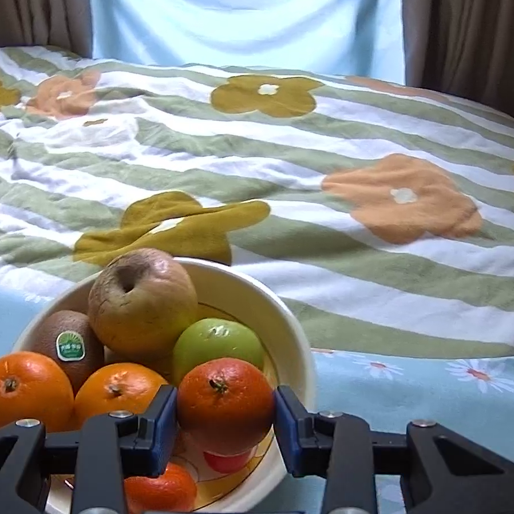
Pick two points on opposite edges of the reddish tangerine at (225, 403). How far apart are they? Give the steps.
True size ≈ 3.1 cm
Endpoints: (225, 358), (225, 455)
Size in the image = 455 - 358 = 97 px
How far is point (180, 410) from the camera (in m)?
0.129
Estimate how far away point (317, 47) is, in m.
1.234
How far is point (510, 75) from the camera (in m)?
0.949
